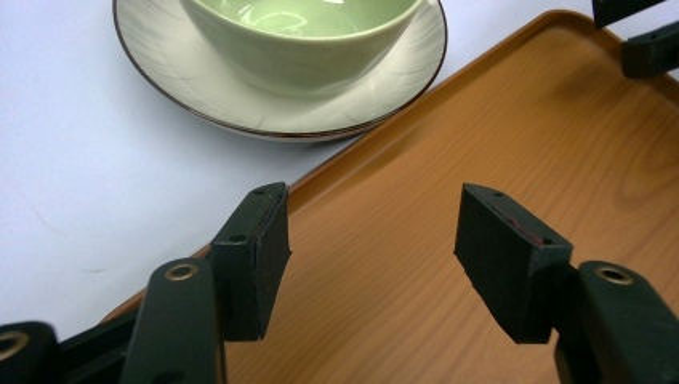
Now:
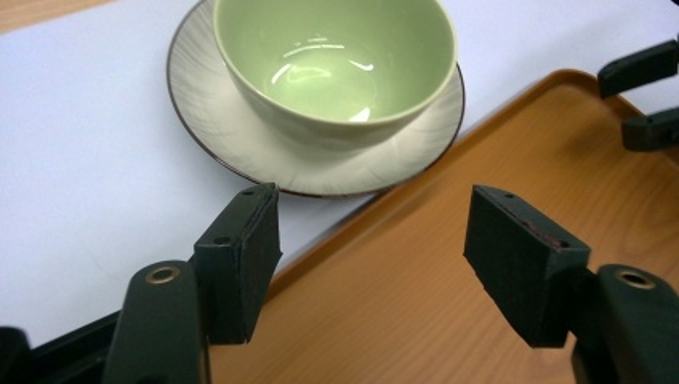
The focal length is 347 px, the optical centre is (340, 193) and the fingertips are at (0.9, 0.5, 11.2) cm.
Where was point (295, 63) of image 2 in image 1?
[261, 3]
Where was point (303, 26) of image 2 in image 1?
out of view
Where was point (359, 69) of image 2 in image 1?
[328, 3]
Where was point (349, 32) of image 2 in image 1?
out of view
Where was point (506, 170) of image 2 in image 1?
[495, 115]
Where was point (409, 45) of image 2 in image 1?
out of view
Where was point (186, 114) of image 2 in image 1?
[139, 54]
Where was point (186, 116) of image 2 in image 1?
[139, 56]
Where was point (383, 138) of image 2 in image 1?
[358, 75]
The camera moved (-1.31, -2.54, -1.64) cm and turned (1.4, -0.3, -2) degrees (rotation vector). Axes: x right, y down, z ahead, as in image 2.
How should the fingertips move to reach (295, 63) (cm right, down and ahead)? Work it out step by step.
Match in image 1: (261, 3)
Lens distortion: small
With the camera's turn undone = (261, 3) rotated by (-1.4, 0.3, 2) degrees = (270, 12)
Parallax in y = 12 - 63 = -51 px
Pixels from centre = 12 - 193 = -181 px
Depth = (focal length * move down - pixels from centre * move ahead) / parallax = (347 * (-2.54) - (-181) * (-1.64)) / (-51) = (-881.38 - 296.84) / (-51) = -1178.22 / (-51) = 23.1 cm
Right of the camera = (x - centre x) * depth / focal length = (295 - 340) * 23.1 / 347 = -3.0 cm
Down from the camera = (y - centre y) * depth / focal length = (63 - 193) * 23.1 / 347 = -8.7 cm
From the fingertips = (right, down, depth) - fingertips = (-3.0, -8.7, 23.1) - (0.9, 0.5, 11.2) = (-3.9, -9.2, 11.9) cm
If I closed now, would that point be between the fingertips? no
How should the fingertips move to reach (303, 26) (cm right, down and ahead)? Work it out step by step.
Match in image 1: out of view, so can't triangulate
Depth by eye ~ 22.5 cm
Right of the camera ~ -2.4 cm
Down from the camera ~ -11.0 cm
From the fingertips = (right, down, depth) - fingertips = (-2.4, -11.0, 22.5) - (0.9, 0.5, 11.2) = (-3.3, -11.5, 11.3) cm
If I closed now, would that point be between the fingertips? no
